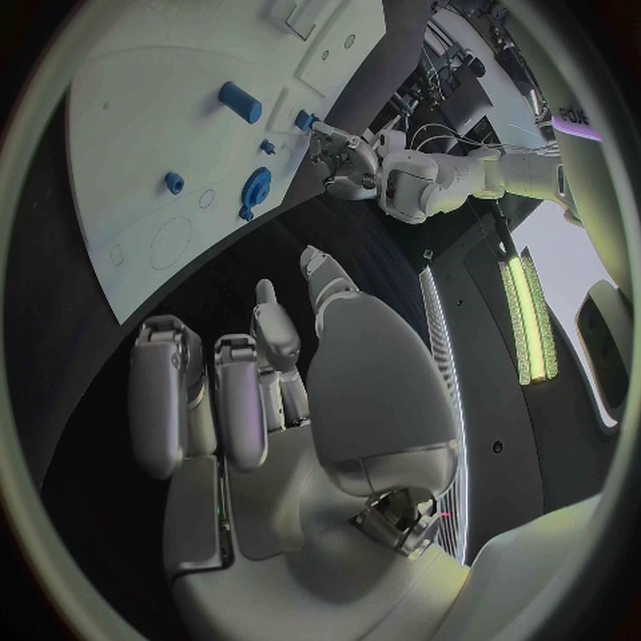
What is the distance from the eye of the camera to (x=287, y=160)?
0.955 feet

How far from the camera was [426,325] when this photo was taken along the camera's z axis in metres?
2.441

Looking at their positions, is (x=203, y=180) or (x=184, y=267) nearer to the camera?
(x=203, y=180)

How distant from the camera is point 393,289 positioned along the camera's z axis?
1816 millimetres

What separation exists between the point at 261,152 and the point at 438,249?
4.021 meters

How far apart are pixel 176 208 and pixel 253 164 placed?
4.81 inches

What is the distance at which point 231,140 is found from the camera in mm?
147

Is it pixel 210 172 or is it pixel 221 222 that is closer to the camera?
pixel 210 172

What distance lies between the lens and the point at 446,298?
2553 mm

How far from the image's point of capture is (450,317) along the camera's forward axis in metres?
2.332

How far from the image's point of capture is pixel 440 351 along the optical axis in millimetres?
2090

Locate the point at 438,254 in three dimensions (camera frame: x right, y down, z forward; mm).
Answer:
(2571, -1097, 3148)

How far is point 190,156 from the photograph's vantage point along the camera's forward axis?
117 millimetres

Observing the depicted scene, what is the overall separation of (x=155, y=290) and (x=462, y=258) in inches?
157.67

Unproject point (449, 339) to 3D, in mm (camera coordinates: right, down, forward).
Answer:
(1907, 230, 2142)

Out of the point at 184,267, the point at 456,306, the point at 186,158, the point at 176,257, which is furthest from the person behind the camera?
the point at 456,306

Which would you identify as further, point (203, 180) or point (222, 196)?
point (222, 196)

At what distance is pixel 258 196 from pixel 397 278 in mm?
2132

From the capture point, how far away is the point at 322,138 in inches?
9.32

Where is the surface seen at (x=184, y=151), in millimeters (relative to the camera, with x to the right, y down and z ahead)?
(-116, -120, 107)

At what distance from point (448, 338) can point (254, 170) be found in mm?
2761

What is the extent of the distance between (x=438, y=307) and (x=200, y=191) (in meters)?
3.181

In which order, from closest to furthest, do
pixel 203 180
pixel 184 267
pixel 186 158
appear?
pixel 186 158 → pixel 203 180 → pixel 184 267
